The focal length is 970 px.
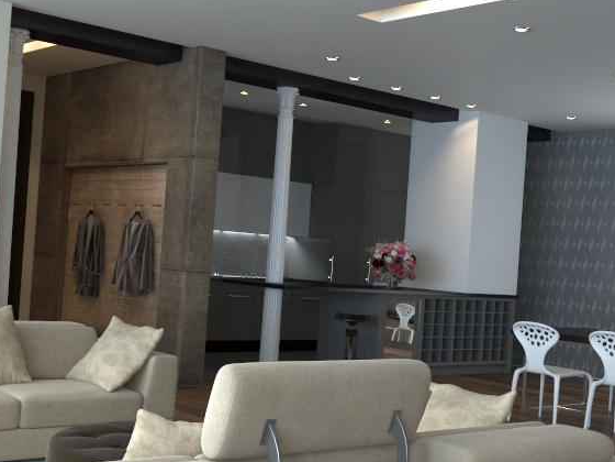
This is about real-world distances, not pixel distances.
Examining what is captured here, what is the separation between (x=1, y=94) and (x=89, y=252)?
277cm

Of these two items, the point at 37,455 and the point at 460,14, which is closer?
the point at 37,455

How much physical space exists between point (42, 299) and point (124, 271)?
1.77 m

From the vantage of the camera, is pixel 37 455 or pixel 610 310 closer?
pixel 37 455

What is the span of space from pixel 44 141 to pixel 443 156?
14.9 feet

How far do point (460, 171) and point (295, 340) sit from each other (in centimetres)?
305

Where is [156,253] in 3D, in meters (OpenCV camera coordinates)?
(-1.41, 0.21, 9.01)

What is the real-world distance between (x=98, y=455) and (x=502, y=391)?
6713mm

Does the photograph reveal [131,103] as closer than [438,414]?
No

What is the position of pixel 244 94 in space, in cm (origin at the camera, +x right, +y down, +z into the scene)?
(-71, -153, 1093)

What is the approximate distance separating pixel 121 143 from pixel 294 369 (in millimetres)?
7072

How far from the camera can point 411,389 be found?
2966 mm

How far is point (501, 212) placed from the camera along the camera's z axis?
11444 millimetres

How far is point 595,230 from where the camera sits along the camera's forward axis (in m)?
12.0

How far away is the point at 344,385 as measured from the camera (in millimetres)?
2773

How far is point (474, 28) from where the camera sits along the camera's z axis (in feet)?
23.9

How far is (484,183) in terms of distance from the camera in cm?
1122

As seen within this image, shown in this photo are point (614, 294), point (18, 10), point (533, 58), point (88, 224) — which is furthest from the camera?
point (614, 294)

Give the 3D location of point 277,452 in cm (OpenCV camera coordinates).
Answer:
(-8, 59, 258)

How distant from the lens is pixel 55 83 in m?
10.5

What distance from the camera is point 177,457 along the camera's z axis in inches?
101

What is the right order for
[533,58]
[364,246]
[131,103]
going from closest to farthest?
[533,58] → [131,103] → [364,246]

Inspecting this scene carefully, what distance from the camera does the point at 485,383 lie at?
10556mm
